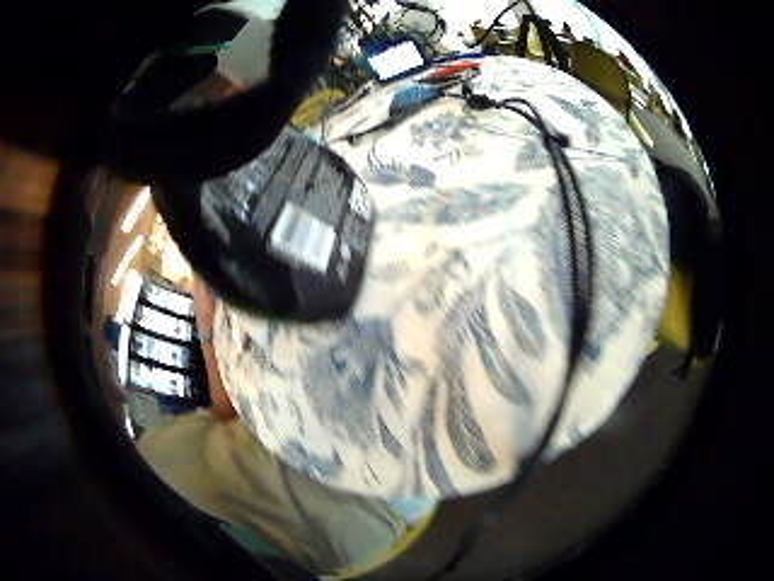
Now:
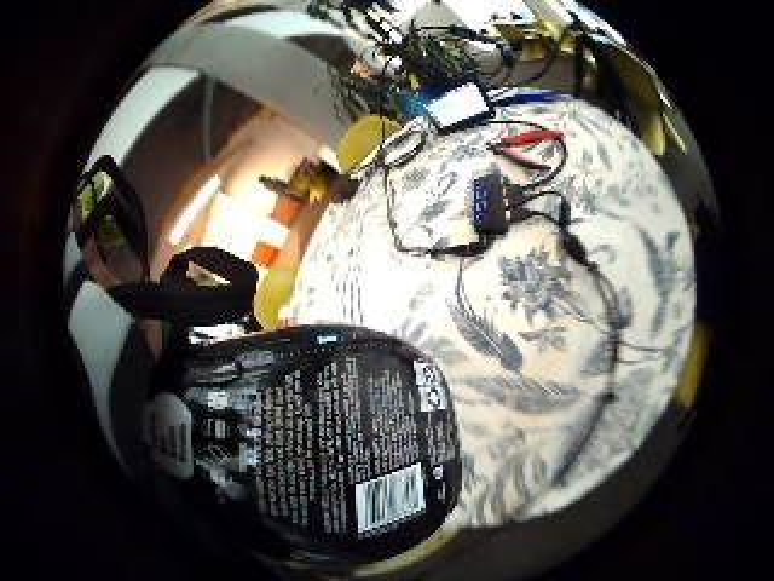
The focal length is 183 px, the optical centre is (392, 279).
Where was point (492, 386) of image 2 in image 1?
[403, 212]
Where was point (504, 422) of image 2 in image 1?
[427, 245]
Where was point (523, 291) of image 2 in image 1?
[430, 134]
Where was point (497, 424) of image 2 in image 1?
[417, 253]
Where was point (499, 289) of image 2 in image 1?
[409, 142]
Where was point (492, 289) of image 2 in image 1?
[401, 142]
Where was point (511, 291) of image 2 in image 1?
[419, 137]
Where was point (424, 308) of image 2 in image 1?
hidden
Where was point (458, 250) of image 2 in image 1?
[373, 131]
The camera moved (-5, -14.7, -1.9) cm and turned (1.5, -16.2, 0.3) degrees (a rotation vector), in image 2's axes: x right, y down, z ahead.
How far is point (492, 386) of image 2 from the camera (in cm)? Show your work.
In image 1: (403, 212)
Lens distortion: too large to triangulate
Depth: about 14.4 cm
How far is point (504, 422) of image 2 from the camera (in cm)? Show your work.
In image 1: (427, 245)
Lens distortion: too large to triangulate
Depth: about 12.0 cm
